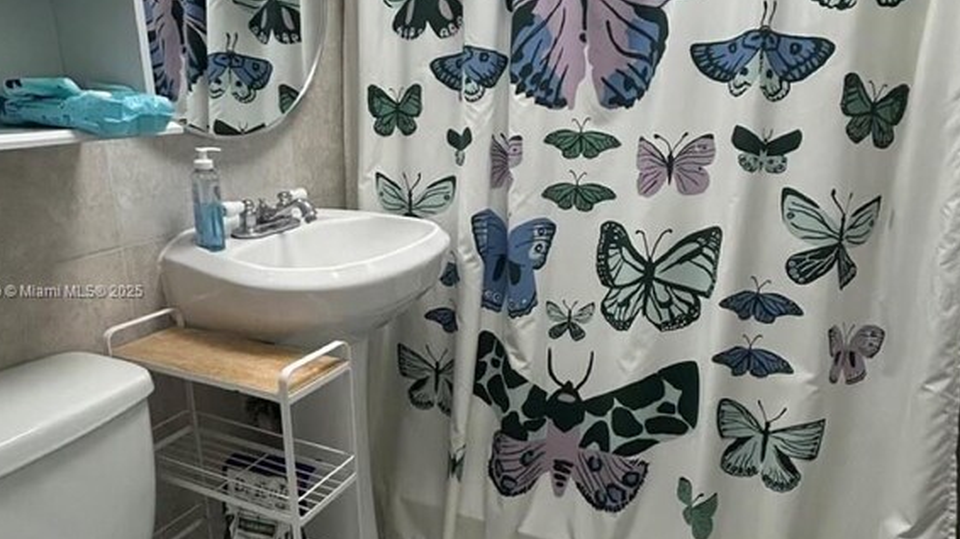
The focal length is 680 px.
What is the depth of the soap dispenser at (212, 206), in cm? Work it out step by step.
Endpoints: (202, 147), (212, 252)
True size ≈ 19.4 cm
Size in the image = √((212 - 202)² + (252 - 147)²) = 105 px
Depth = focal length · true size / size in the image = 680 · 19.4 / 105 = 125.6 cm
